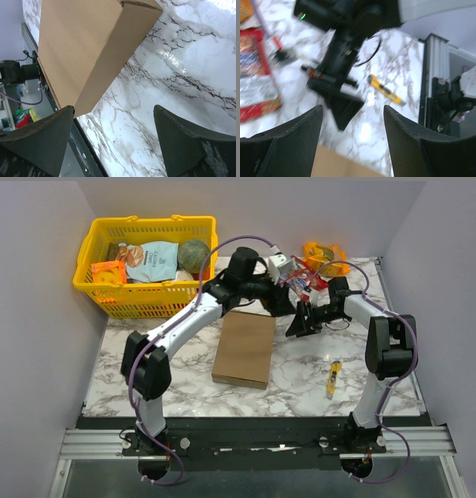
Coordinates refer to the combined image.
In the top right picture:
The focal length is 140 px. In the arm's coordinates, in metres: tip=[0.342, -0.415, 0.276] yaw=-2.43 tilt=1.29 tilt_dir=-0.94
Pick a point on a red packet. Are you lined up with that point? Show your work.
Red packet: at (255, 73)
Going straight down, the gripper lands at: (331, 135)
Error right in the image ≈ -0.191 m
Error up in the image ≈ 0.128 m
Image right, in the arm's axes = (cos(yaw), sin(yaw)) = (cos(-2.43), sin(-2.43)) = (-0.757, -0.653)
Image up, in the arm's axes = (-sin(yaw), cos(yaw)) = (0.653, -0.757)
Move = error right · image right + error up · image up = -0.191 · (-0.757, -0.653) + 0.128 · (0.653, -0.757) = (0.228, 0.028) m
Target = tip + move = (0.342, -0.415) + (0.228, 0.028) = (0.570, -0.387) m
Distance to move = √(0.228² + 0.028²) = 0.230 m
Lined up (within 0.02 m)? 0.230 ≥ 0.02, so no
